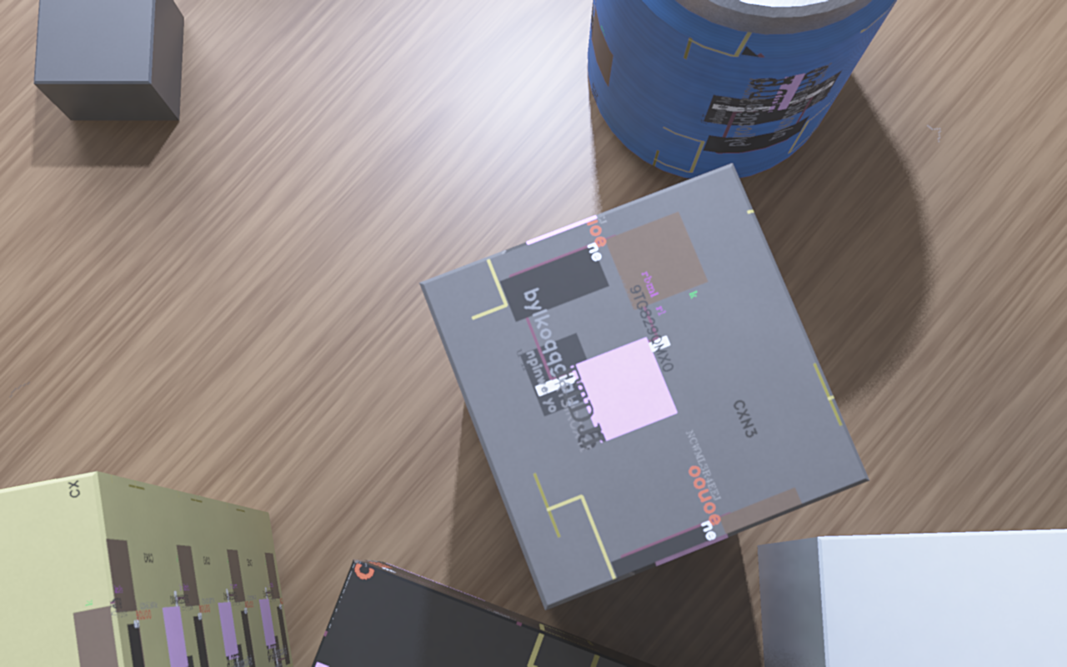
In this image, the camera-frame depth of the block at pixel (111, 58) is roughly 447 mm.
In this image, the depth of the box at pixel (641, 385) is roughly 277 mm.
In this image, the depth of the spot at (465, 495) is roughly 460 mm.
